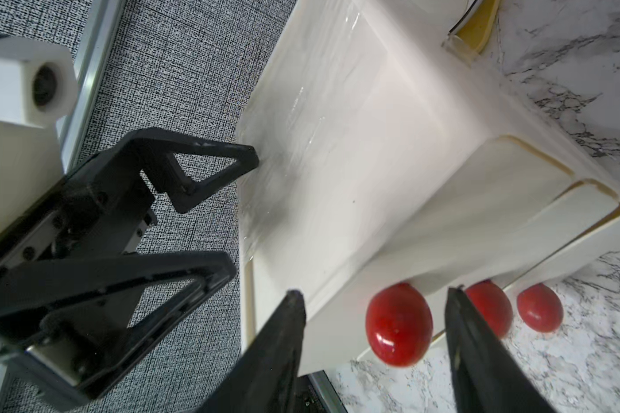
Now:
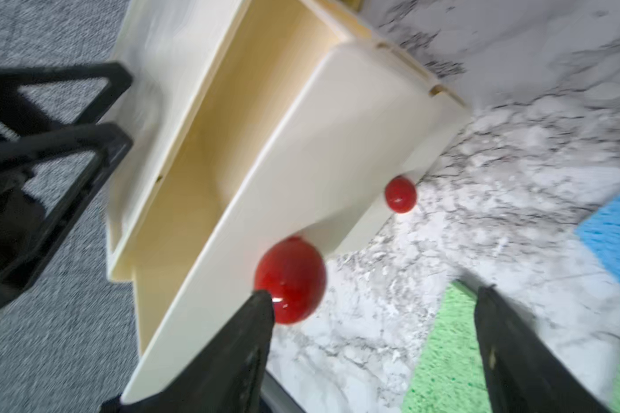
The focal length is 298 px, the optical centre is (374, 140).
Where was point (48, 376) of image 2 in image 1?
[167, 344]
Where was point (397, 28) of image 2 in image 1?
[534, 80]
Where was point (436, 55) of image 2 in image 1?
[592, 126]
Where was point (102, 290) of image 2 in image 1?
hidden
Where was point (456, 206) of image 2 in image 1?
[613, 333]
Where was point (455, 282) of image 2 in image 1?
out of view
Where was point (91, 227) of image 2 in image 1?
[206, 223]
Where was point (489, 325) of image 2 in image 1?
on the gripper
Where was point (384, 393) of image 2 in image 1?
out of view
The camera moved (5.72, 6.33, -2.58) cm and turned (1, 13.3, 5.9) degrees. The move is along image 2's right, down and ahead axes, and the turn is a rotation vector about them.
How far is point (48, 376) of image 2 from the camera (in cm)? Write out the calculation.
Match in image 1: (167, 344)
Lens distortion: small, but non-square pixels can throw off triangulation
Estimated depth: about 51.8 cm
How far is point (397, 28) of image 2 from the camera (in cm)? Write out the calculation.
Match in image 1: (534, 80)
Lens distortion: small, but non-square pixels can throw off triangulation
Estimated depth: about 36.7 cm
